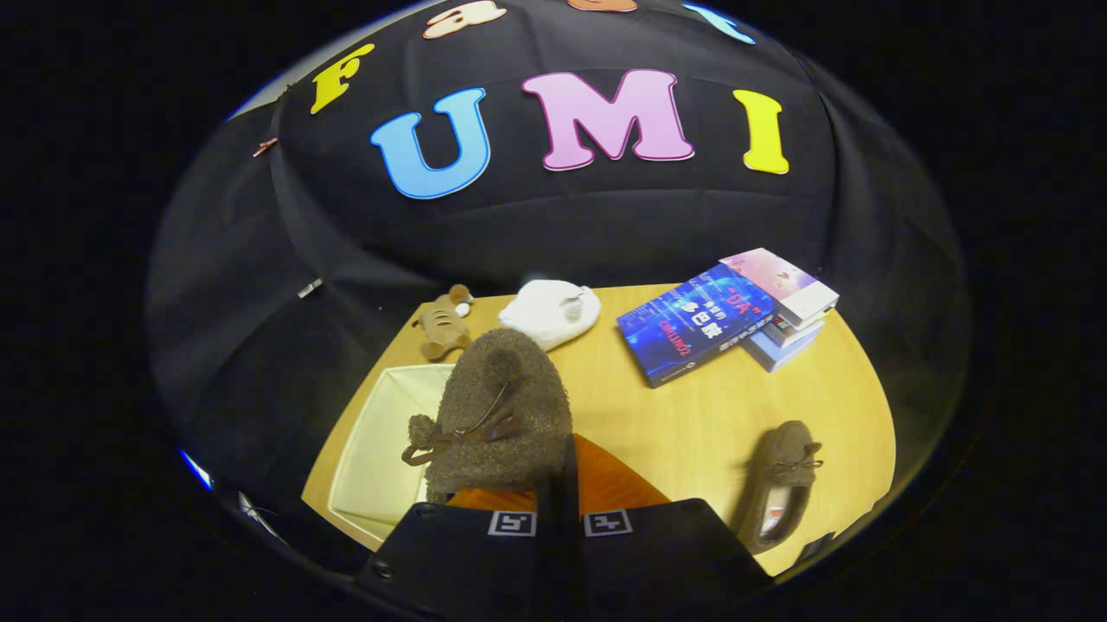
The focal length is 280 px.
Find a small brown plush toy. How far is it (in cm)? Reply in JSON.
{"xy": [443, 324], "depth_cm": 64.4}
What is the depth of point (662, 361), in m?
0.424
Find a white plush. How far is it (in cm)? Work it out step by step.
Pixel: (552, 312)
Edges: (519, 291), (586, 330)
Size in the image = sqrt((586 - 519)**2 + (330 - 291)**2) = 78 px
Physical size ~ 15.4 cm
Distance = focal length * physical size / size in the image = 280 * 15.4 / 78 = 55.3 cm
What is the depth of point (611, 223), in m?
0.670
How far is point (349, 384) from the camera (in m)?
0.874
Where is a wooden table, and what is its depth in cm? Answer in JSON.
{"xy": [693, 415], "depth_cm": 38.0}
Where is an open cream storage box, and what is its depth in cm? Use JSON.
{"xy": [372, 459], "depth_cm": 28.3}
